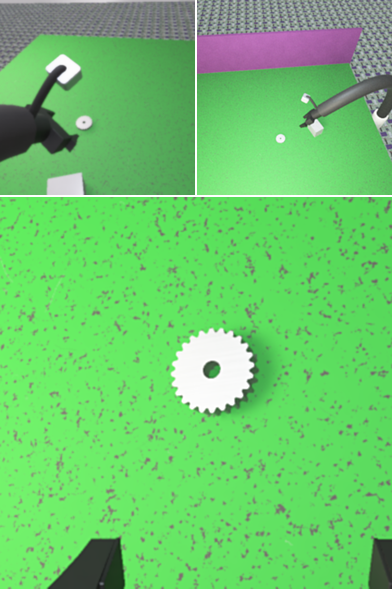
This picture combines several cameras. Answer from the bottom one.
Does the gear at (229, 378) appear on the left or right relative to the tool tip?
left

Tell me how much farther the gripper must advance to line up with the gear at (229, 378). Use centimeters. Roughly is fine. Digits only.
18

